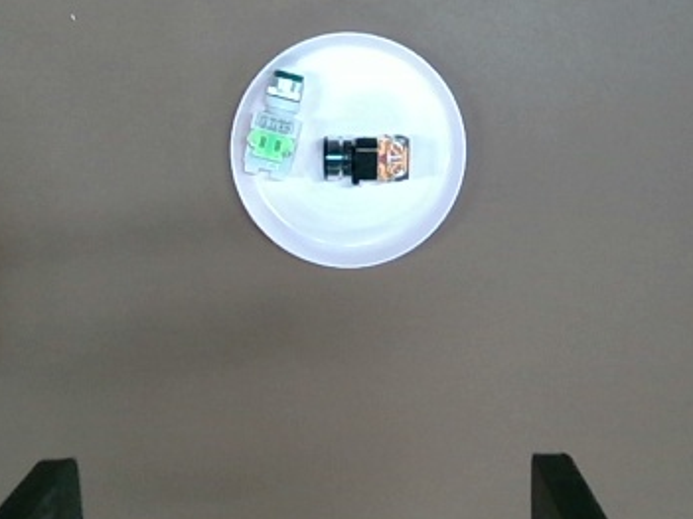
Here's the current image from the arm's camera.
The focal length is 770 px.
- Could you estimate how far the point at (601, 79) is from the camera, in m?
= 0.594
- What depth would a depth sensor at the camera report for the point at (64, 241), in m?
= 0.632
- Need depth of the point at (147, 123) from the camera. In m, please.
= 0.611
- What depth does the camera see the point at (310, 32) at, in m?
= 0.594
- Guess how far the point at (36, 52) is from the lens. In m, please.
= 0.602
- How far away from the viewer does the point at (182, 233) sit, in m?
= 0.628
